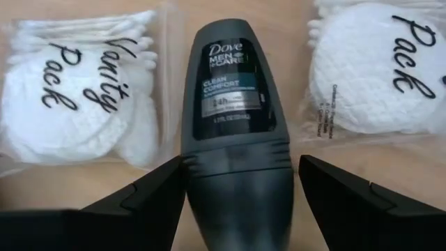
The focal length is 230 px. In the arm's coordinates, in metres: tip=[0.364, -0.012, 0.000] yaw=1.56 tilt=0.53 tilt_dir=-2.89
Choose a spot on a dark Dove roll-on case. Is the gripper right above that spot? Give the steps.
Dark Dove roll-on case: pixel (237, 119)
Spot straight below the gripper: (245, 166)
Offset right in the picture ≈ -0.001 m
Offset up in the picture ≈ 0.018 m
Picture right, in the arm's axes = (cos(yaw), sin(yaw)) = (cos(1.56), sin(1.56)) = (0.011, 1.000)
Picture up, in the arm's axes = (-sin(yaw), cos(yaw)) = (-1.000, 0.011)
Move = offset right · picture right + offset up · picture up = -0.001 · (0.011, 1.000) + 0.018 · (-1.000, 0.011) = (-0.018, -0.001) m
Target = tip + move = (0.364, -0.012) + (-0.018, -0.001) = (0.346, -0.013) m
Length of the move = √((-0.018)² + (-0.001)²) = 0.018 m
Lined up (within 0.02 m)? 0.018 < 0.02, so yes
